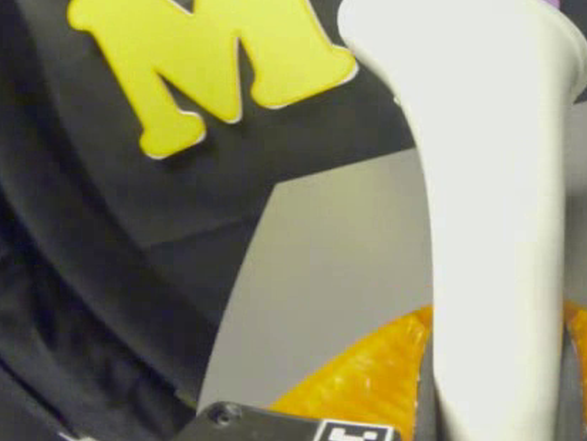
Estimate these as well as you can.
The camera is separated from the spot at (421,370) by 11 centimeters.
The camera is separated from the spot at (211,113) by 64 centimeters.
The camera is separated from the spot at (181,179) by 71 centimeters.
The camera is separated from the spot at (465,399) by 10 centimeters.
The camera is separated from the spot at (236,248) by 78 centimeters.
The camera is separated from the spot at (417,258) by 28 centimeters.
